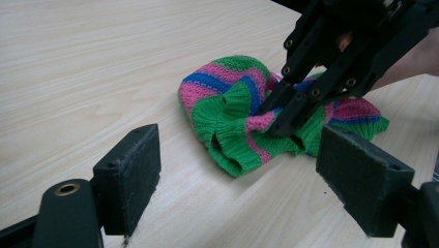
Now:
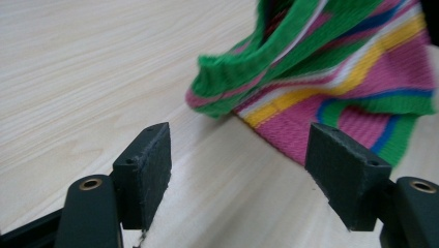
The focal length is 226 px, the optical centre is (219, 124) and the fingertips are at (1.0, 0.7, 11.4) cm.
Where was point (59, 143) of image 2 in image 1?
[85, 105]
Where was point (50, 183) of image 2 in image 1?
[77, 134]
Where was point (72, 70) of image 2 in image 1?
[98, 51]
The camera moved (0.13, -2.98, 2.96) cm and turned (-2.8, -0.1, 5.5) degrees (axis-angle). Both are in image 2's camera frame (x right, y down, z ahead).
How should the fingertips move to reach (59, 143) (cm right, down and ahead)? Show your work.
In image 1: (85, 105)
Lens distortion: small
Corrected for the turn = (85, 105) rotated by (2.8, 0.1, -5.5) degrees = (83, 107)
Parallax in y = 107 - 143 = -36 px
Pixels from centre = 107 - 124 = -17 px
Depth = (focal length · move down - pixels from centre · move ahead) / parallax = (226 · (-2.98) - (-17) · 2.96) / (-36) = (-673.48 - (-50.32)) / (-36) = -623.16 / (-36) = 17.3 cm
Right of the camera ≈ -12.4 cm
Down from the camera ≈ 1.5 cm
From the fingertips = (right, down, depth) - fingertips = (-12.4, 1.5, 17.3) - (1.0, 0.7, 11.4) = (-13.4, 0.8, 5.9) cm
Between the fingers? no
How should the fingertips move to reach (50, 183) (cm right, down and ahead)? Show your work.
In image 1: (77, 134)
Lens distortion: small
Corrected for the turn = (77, 134) rotated by (2.8, 0.1, -5.5) degrees = (79, 136)
Parallax in y = 136 - 183 = -47 px
Pixels from centre = 136 - 124 = 12 px
Depth = (focal length · move down - pixels from centre · move ahead) / parallax = (226 · (-2.98) - 12 · 2.96) / (-47) = (-673.48 - 35.52) / (-47) = -709 / (-47) = 15.1 cm
Right of the camera ≈ -11.5 cm
Down from the camera ≈ 4.0 cm
From the fingertips = (right, down, depth) - fingertips = (-11.5, 4.0, 15.1) - (1.0, 0.7, 11.4) = (-12.5, 3.3, 3.7) cm
Between the fingers? no
